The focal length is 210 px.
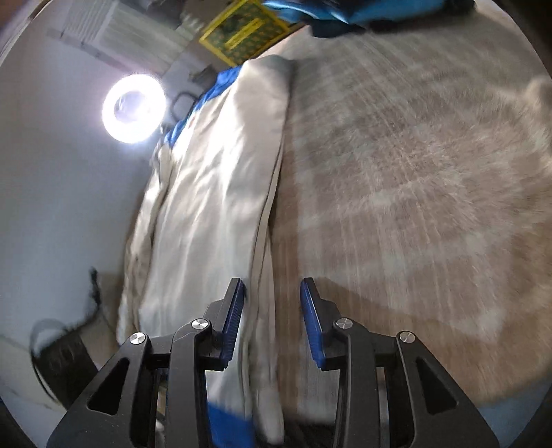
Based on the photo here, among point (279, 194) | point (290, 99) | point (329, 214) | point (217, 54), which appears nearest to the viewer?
point (329, 214)

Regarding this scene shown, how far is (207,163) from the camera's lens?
0.26m

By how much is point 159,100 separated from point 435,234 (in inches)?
36.89

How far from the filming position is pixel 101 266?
2024 mm

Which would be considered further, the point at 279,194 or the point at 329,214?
the point at 279,194

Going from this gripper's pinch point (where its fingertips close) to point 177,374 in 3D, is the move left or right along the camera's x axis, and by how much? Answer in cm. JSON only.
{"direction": "left", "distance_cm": 3.1}

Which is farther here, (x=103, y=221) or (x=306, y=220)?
(x=103, y=221)

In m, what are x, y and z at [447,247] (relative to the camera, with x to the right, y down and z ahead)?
(0.072, 0.007, 0.066)

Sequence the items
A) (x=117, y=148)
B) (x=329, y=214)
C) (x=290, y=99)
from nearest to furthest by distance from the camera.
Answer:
1. (x=329, y=214)
2. (x=290, y=99)
3. (x=117, y=148)

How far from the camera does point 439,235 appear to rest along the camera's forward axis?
7.0 cm

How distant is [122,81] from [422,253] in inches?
38.15

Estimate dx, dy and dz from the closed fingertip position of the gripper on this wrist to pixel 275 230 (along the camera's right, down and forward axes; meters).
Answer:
(0.001, -0.036, 0.016)

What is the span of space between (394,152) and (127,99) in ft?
3.06

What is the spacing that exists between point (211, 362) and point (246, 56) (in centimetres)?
109.9

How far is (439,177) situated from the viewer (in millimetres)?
75

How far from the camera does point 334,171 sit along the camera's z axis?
0.409ft

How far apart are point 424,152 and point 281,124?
0.454ft

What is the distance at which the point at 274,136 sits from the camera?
0.593ft

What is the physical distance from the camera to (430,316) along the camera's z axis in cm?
6.4

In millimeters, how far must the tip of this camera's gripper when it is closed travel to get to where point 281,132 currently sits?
137

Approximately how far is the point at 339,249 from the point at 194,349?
82 mm

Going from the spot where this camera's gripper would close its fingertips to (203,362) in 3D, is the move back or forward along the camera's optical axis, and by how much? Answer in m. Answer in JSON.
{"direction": "back", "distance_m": 0.064}

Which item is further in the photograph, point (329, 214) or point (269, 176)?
point (269, 176)

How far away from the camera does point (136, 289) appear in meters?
0.32

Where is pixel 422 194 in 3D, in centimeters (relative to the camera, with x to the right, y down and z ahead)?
(6.9, -1.6, 8.0)

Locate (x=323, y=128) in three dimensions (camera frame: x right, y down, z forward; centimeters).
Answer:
(3.9, -7.7, 14.7)

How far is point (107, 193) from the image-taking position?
85.95 inches
